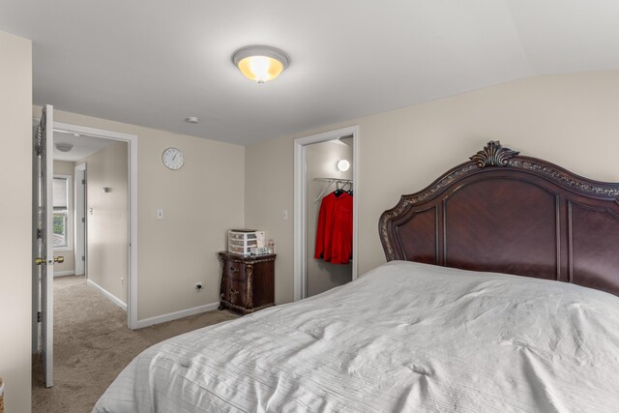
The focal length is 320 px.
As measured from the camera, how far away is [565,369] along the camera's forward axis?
3.80 ft

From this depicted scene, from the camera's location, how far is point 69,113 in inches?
118

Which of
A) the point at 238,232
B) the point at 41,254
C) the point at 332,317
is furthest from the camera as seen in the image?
the point at 238,232

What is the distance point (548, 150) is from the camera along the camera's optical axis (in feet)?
6.83

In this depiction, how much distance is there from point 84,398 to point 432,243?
267 cm

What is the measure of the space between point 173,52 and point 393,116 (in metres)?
1.82

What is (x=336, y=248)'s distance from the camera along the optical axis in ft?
12.4

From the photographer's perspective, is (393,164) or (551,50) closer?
(551,50)

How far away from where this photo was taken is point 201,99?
2611mm

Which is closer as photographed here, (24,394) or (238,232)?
(24,394)

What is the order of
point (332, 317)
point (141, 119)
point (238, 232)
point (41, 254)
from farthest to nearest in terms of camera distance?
point (238, 232)
point (141, 119)
point (41, 254)
point (332, 317)

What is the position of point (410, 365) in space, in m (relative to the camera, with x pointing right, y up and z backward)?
(0.38, -0.59, -1.20)

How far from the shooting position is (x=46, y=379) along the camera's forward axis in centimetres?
227

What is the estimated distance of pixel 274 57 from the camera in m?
1.82

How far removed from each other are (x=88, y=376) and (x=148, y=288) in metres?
1.16

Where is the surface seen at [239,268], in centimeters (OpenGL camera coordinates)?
(-83, -73, -381)

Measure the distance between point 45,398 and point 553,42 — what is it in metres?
3.76

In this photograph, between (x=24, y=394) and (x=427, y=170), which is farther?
(x=427, y=170)

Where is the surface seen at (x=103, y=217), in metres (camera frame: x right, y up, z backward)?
(-3.04, -0.16, -4.79)

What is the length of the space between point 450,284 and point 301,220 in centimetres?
205

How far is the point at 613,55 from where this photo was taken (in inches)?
68.7

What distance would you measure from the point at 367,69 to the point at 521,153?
1.19 metres

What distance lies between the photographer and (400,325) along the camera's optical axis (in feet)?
5.19
